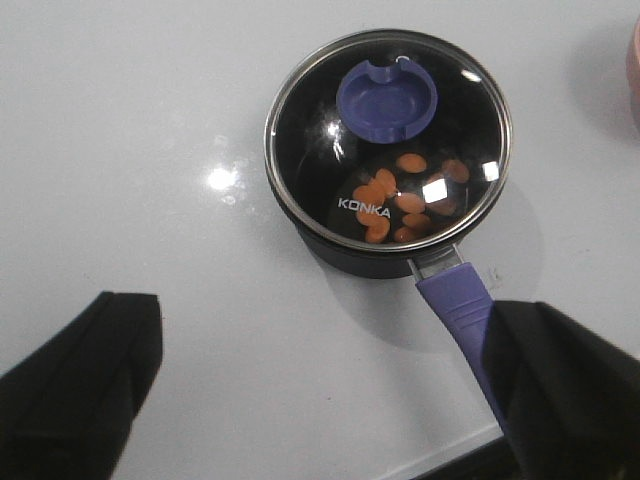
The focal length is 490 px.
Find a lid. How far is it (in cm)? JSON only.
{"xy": [387, 137], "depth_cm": 29.6}
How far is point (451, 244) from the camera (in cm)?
32.2
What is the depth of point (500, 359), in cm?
10.0
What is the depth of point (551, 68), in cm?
46.1
